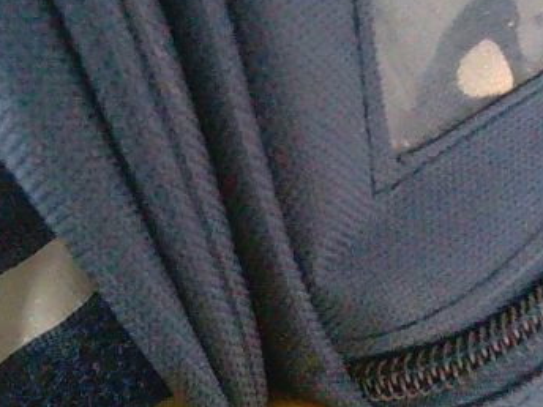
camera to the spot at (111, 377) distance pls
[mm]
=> about 95 mm
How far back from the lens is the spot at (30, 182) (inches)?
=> about 2.2 in
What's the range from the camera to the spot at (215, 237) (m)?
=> about 0.071 m
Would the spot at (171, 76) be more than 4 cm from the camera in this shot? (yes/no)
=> yes
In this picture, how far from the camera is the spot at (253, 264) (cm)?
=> about 7.9 cm
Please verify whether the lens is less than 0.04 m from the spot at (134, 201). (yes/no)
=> no
